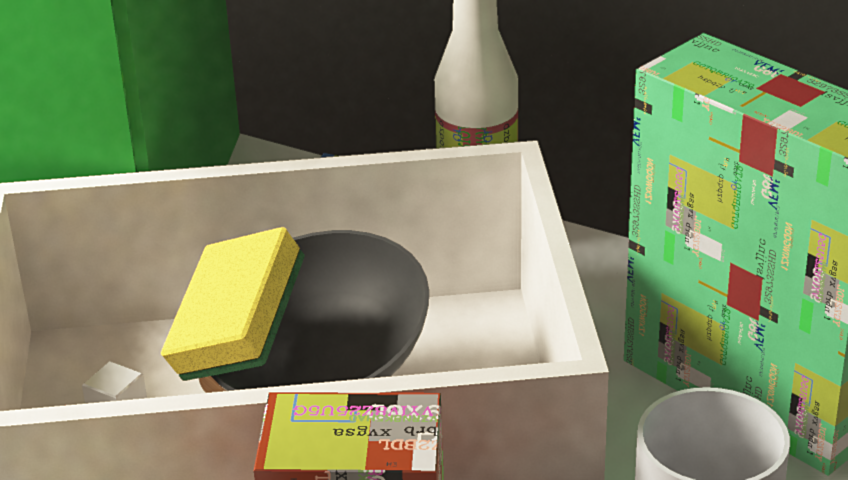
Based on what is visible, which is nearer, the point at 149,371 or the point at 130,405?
the point at 130,405

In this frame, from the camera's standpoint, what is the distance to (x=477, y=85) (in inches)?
47.67

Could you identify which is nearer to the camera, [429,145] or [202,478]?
[202,478]

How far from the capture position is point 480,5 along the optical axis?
3.901 ft

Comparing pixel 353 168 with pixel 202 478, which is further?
pixel 353 168

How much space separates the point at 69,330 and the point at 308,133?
58.7 centimetres

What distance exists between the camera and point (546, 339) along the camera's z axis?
44.86 inches

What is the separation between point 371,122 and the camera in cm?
172.3

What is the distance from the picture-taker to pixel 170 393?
116.6cm

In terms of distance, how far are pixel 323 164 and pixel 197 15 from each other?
19.3cm

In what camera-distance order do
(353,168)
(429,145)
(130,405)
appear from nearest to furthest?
(130,405)
(353,168)
(429,145)

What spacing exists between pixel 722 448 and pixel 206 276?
34.1cm

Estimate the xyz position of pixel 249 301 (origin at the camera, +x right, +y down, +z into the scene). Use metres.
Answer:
(-0.107, 0.038, 1.054)

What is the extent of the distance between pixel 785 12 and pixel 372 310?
504 mm

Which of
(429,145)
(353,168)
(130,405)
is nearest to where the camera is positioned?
(130,405)

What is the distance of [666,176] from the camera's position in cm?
107.6

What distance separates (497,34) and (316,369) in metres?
0.28

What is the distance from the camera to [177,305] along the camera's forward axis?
4.035ft

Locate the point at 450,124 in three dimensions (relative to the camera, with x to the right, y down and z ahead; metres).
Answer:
(0.019, -0.083, 1.233)

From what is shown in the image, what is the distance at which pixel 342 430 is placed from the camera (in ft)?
2.93

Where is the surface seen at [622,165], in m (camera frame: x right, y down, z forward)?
(0.185, -0.069, 1.597)

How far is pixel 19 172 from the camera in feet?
3.92

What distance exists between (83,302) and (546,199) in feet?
1.12
